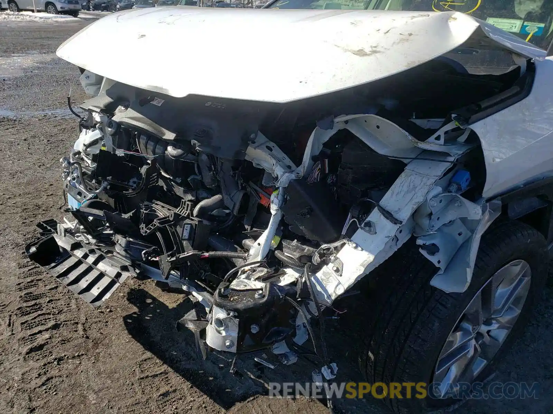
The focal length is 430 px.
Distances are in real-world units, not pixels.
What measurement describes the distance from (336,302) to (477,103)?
1.18 metres

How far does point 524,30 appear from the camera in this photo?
9.42 ft

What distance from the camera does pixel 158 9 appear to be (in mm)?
3139

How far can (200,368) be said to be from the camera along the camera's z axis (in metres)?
2.68

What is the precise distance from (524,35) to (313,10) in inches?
56.0

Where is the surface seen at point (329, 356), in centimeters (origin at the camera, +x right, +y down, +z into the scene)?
(34, 97, 282)

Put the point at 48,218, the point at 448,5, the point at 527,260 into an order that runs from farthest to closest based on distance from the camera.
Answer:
the point at 48,218 → the point at 448,5 → the point at 527,260

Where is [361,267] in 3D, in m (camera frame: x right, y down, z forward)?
(0.38, 0.27, 1.96)

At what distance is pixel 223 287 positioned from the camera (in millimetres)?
2143

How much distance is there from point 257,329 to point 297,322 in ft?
0.71

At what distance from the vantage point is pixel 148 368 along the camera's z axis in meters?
2.67

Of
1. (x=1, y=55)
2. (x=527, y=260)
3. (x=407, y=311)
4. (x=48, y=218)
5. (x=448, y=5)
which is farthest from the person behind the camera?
(x=1, y=55)

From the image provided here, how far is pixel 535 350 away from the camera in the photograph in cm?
296

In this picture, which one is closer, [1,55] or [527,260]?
[527,260]

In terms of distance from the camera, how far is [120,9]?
23.0 meters

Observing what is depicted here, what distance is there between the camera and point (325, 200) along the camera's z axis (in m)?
2.29

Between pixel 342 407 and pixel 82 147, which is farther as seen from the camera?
pixel 82 147

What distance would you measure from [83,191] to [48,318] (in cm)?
91

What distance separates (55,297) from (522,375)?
3.25 metres

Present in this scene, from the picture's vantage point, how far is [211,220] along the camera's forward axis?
2.57 meters

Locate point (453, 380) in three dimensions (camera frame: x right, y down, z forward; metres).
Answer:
(1.02, 1.00, 2.51)

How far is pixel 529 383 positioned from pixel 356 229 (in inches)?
64.9
